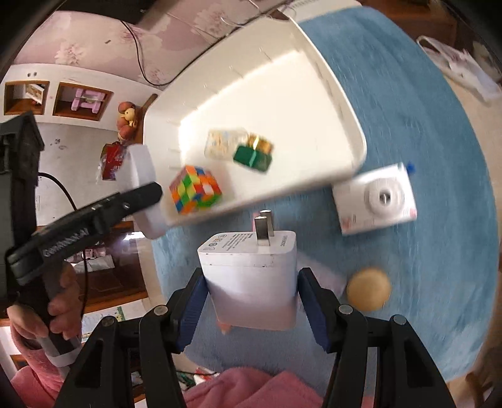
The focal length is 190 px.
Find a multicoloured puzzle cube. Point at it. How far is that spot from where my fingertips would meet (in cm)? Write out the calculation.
Where the fingertips would meet: pixel (256, 275), depth ≈ 12.9 cm
Multicoloured puzzle cube: pixel (194, 188), depth ≈ 26.2 cm
Ahead = object depth − fingertip depth = 26.2 − 12.9 = 13.3 cm
Right of the fingertips ≈ -8.5 cm
Down from the fingertips ≈ -8.3 cm
Total distance = √(ahead² + right² + down²) = √(13.3² + (-8.5)² + (-8.3)²) = 17.8 cm
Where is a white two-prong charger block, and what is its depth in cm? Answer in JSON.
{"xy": [251, 270], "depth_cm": 9.3}
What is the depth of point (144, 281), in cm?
188.7
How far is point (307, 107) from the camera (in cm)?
21.9
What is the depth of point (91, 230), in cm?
8.1
